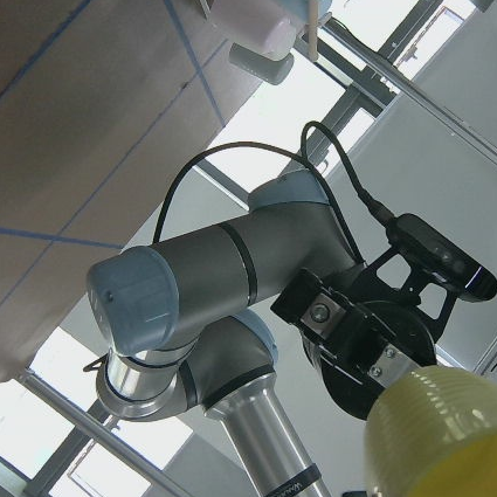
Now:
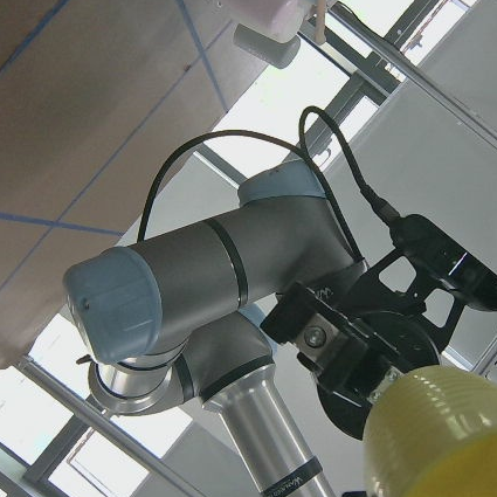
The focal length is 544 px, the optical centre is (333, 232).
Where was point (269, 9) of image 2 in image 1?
[262, 29]
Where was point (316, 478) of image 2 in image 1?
[315, 485]
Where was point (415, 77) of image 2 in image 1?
[409, 91]
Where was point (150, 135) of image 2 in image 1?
[148, 150]
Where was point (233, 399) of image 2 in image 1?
[234, 406]
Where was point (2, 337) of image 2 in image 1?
[4, 350]
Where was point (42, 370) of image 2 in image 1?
[43, 382]
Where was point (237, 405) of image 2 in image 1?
[239, 412]
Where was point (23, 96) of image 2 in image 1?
[26, 116]
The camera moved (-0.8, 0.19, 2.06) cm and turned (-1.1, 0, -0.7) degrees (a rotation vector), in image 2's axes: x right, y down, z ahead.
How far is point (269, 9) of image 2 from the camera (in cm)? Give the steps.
Same point in image 1: (262, 29)
Lens distortion: small
Corrected for the turn = (262, 29) rotated by (1.1, 0, 0.7) degrees = (264, 16)
Disparity in y = 16 - 9 = 7 px, too small to triangulate
Depth: about 67.0 cm
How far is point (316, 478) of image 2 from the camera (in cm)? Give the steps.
Same point in image 1: (315, 485)
Lens distortion: small
Corrected for the turn = (315, 485) rotated by (1.1, 0, 0.7) degrees = (312, 472)
Disparity in y = 472 - 478 = -6 px, too small to triangulate
Depth: about 65.6 cm
